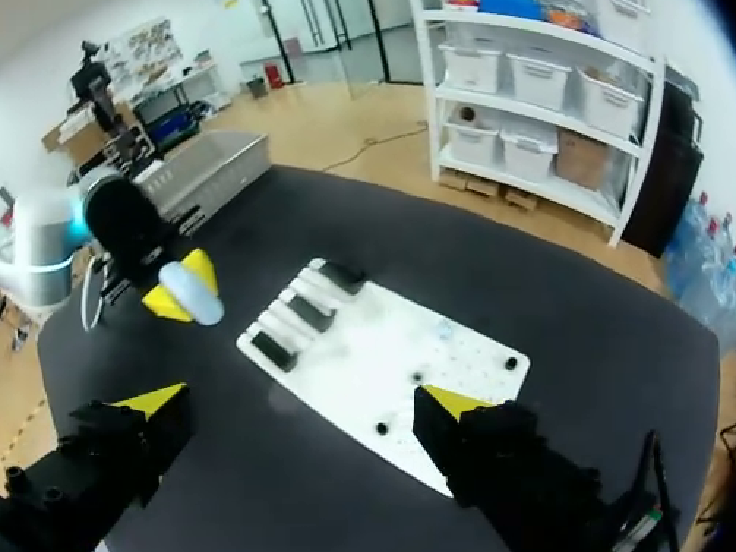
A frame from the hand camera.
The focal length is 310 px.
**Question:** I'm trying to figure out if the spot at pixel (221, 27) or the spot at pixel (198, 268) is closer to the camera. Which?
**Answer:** spot at pixel (198, 268)

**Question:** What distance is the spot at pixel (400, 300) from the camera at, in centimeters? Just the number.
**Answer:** 35.5

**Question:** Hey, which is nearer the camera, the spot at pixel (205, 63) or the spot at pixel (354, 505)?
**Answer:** spot at pixel (354, 505)

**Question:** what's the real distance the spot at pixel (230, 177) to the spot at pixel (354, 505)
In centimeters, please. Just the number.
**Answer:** 56.7

